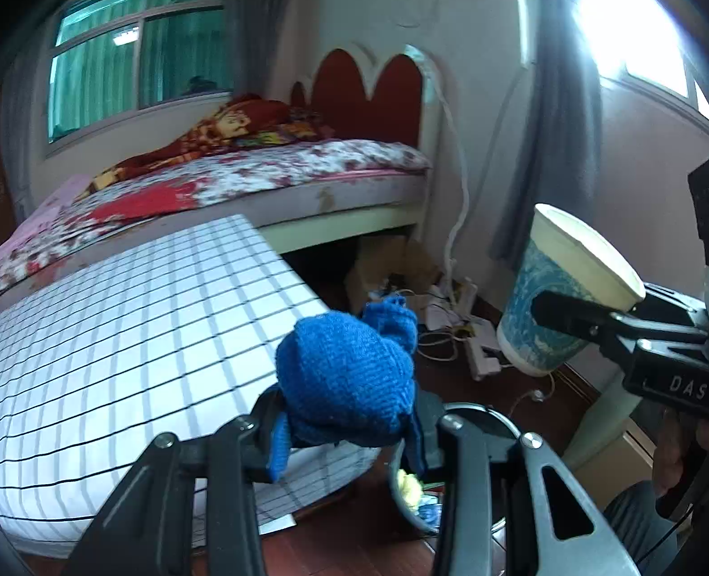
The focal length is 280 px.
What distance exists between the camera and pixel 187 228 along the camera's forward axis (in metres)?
0.57

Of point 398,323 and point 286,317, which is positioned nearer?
point 398,323

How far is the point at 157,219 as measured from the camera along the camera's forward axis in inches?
20.41

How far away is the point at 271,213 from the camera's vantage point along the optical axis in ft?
2.29

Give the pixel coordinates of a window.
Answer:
(625, 34)

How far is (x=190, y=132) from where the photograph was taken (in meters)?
1.34

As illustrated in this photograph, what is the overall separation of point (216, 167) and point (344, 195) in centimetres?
42.2

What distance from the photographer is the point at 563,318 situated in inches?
3.70

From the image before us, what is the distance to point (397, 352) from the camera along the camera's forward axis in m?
0.09

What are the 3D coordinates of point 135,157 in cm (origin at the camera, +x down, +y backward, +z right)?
(-78.7, -109.0, -126.4)

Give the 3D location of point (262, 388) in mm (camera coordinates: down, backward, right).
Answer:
(85, -215, -79)

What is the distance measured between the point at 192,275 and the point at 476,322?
34.12 inches

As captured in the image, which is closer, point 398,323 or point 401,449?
point 398,323

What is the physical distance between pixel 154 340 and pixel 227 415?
0.489 feet

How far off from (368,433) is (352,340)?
3.2 centimetres

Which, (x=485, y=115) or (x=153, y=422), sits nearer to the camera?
(x=153, y=422)

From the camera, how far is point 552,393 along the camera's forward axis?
2.213ft

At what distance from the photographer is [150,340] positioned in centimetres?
25.2
